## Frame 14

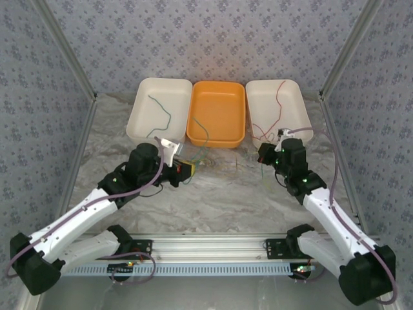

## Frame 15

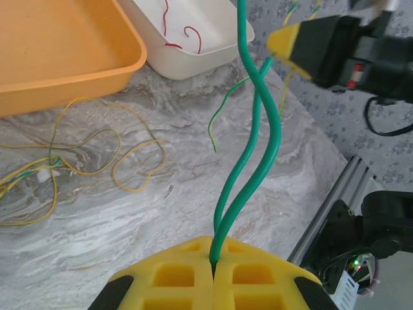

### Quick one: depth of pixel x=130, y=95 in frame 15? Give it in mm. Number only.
395

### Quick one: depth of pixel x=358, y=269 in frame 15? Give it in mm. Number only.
474

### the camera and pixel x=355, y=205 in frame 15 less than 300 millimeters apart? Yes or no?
No

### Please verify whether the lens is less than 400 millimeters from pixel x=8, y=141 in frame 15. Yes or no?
Yes

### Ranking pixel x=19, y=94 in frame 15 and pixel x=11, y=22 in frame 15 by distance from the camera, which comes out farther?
pixel x=11, y=22 in frame 15

